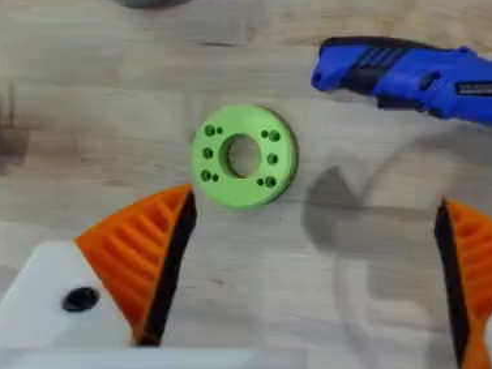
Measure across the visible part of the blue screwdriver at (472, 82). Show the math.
Physical size ≈ 4.9 cm
Edge pixels: (466, 119), (477, 54)
Apparent size = √((477 - 466)² + (119 - 54)²) = 66 px
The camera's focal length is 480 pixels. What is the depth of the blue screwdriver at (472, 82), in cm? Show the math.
Depth = focal length · physical size / apparent size = 480 · 4.9 / 66 = 35.6 cm
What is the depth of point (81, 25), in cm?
45.9
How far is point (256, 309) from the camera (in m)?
0.419
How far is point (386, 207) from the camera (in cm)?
39.4
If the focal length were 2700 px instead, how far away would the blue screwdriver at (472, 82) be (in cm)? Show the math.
Depth = focal length · physical size / apparent size = 2700 · 4.9 / 66 = 200.5 cm
